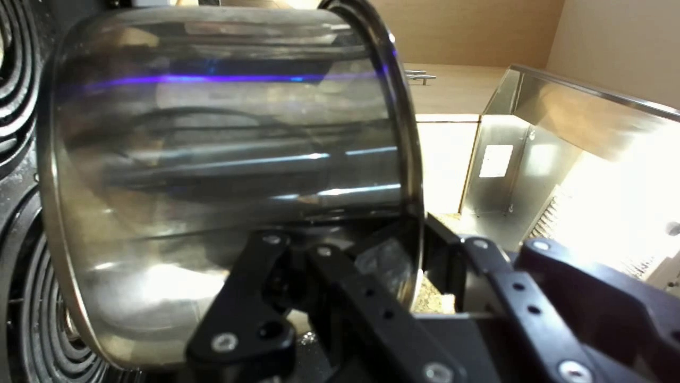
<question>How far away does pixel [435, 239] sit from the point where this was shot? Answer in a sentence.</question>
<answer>The camera is separated from pixel [435, 239] by 14.3cm.</answer>
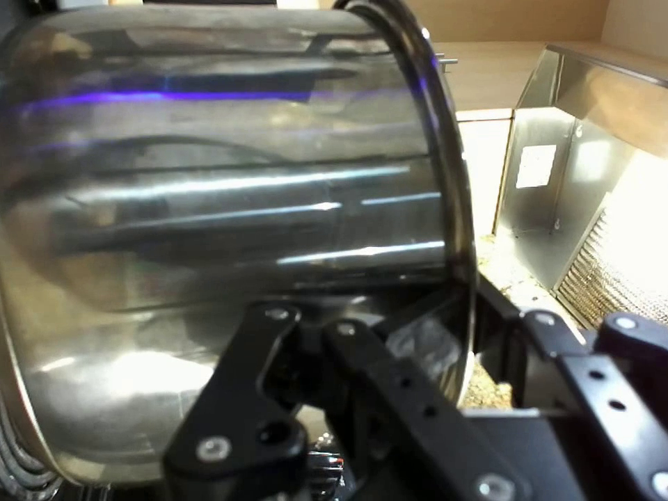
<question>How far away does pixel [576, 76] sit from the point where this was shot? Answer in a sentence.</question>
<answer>The camera is separated from pixel [576, 76] by 94.2cm.</answer>
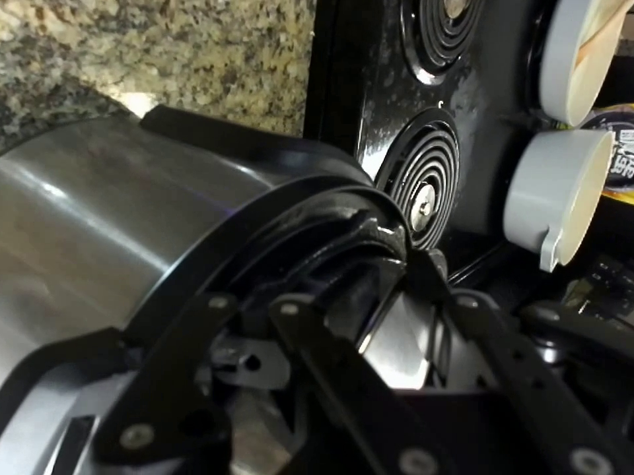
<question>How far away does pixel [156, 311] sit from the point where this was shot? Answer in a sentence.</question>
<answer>The camera is separated from pixel [156, 311] by 13.8cm.</answer>
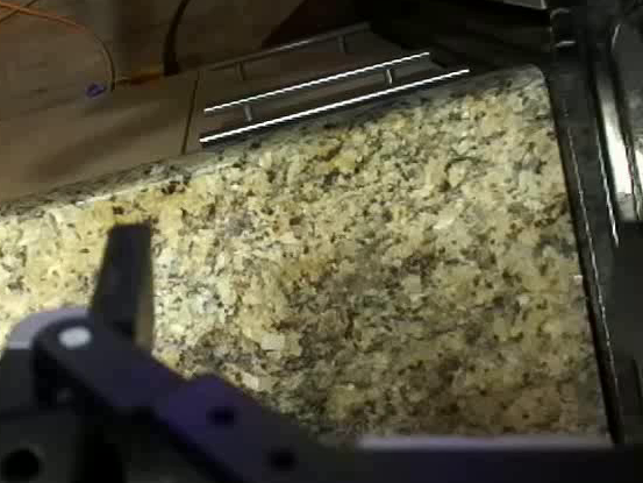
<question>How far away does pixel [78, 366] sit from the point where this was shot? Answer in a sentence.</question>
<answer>The camera is separated from pixel [78, 366] by 10.9cm.</answer>
